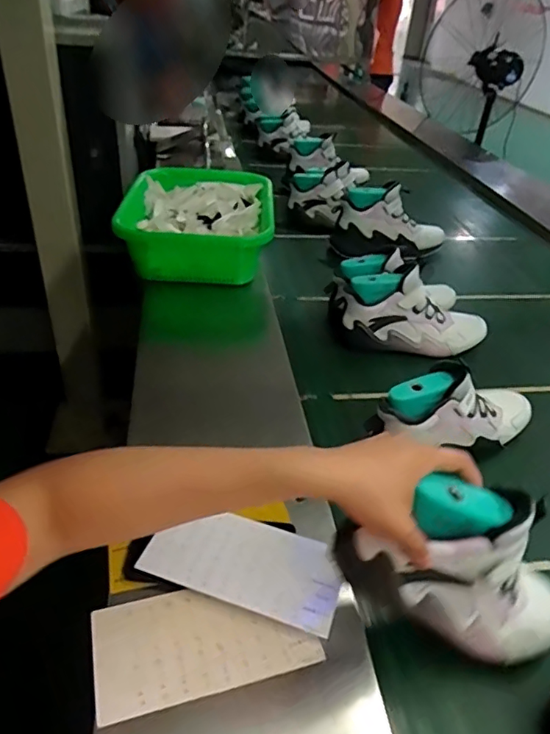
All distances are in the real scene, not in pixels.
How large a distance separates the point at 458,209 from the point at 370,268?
110.9cm

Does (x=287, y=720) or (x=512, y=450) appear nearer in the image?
(x=287, y=720)

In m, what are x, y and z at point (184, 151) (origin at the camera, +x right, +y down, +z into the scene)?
(-0.294, -0.700, 1.743)

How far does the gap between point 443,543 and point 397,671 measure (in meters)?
0.140

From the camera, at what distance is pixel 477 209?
1861mm

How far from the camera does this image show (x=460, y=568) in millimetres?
439

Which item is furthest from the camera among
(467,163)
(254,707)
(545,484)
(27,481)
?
(467,163)

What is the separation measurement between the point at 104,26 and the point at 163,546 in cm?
137.5

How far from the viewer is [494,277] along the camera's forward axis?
1312 mm

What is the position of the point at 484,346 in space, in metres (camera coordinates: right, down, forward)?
(0.386, -0.037, 0.992)

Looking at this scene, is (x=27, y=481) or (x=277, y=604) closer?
(x=27, y=481)

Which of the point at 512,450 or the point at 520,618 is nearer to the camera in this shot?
the point at 520,618

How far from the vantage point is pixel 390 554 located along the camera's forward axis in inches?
17.37

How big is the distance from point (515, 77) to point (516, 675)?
2549 millimetres

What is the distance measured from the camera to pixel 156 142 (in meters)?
1.802

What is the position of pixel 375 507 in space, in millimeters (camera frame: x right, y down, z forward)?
(74, 104, 398)

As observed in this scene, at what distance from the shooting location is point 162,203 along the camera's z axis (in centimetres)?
116.8

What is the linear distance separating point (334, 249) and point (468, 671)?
0.951 m

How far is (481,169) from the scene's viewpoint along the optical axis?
8.224ft

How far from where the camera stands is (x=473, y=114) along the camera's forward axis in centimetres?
256.2

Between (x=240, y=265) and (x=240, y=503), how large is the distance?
64.8 cm

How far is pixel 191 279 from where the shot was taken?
41.03 inches

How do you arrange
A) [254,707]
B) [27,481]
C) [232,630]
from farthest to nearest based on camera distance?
[232,630] > [254,707] > [27,481]
